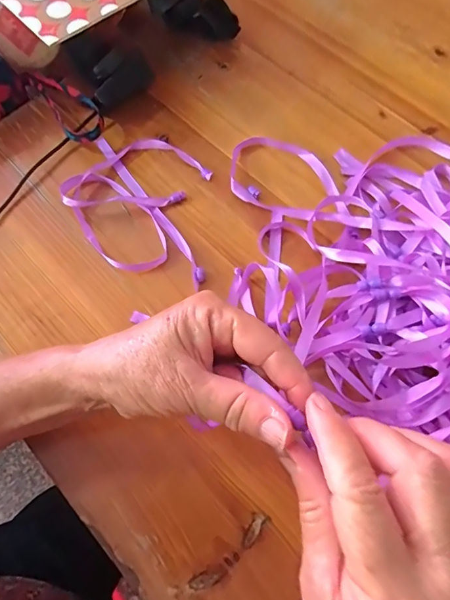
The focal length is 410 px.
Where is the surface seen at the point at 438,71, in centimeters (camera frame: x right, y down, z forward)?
(23.8, -25.5, 46.6)

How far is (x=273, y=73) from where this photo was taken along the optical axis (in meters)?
0.468

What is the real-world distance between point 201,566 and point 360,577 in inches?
6.92

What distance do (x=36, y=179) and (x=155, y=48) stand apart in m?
0.196

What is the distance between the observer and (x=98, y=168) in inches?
15.80

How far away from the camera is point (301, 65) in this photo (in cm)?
46.9

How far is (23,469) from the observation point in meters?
1.016

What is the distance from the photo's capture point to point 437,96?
0.455 metres

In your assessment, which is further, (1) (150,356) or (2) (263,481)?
(2) (263,481)

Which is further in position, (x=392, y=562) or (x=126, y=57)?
(x=126, y=57)

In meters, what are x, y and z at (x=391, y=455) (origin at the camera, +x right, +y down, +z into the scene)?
(0.068, 0.063, 0.168)

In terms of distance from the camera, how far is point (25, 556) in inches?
18.87

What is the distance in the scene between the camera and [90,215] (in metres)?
0.389

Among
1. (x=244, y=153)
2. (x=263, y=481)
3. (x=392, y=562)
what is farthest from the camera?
(x=244, y=153)

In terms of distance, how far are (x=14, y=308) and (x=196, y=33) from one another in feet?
1.192

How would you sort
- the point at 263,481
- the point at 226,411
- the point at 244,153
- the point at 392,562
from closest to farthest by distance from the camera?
the point at 392,562 → the point at 226,411 → the point at 263,481 → the point at 244,153

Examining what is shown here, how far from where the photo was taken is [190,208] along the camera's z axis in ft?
1.286

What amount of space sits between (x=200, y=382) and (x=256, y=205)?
9.19 inches

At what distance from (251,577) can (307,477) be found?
15.0 centimetres

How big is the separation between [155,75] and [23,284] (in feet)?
0.870

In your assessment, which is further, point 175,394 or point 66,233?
point 66,233

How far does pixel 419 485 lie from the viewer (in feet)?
0.515

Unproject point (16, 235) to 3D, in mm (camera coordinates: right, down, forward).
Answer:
(-199, -61, 382)
